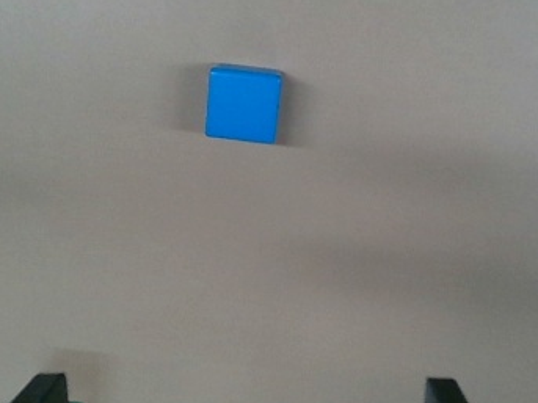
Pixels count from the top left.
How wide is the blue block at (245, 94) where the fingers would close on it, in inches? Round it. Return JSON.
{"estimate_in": 2}
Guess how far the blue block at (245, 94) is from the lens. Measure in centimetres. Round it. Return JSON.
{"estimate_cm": 43}
